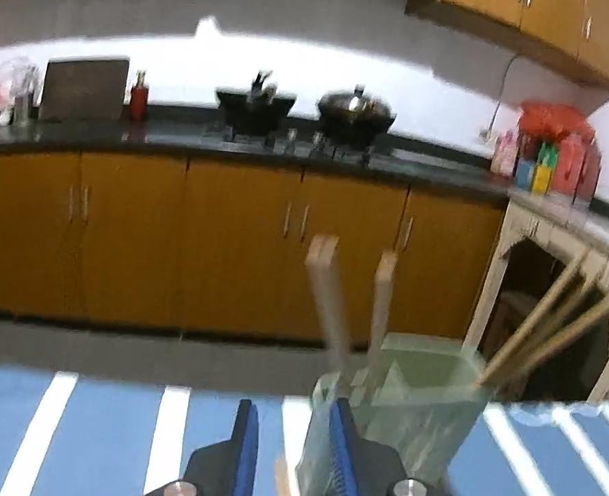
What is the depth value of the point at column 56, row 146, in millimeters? ~1225 millimeters
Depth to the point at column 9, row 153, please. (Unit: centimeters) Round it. ~120 centimeters
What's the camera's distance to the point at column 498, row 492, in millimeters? ~350 millimeters
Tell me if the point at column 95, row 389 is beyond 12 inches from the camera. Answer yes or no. yes
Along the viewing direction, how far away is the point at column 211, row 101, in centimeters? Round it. ~178 centimeters
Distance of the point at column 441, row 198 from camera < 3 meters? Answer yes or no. yes
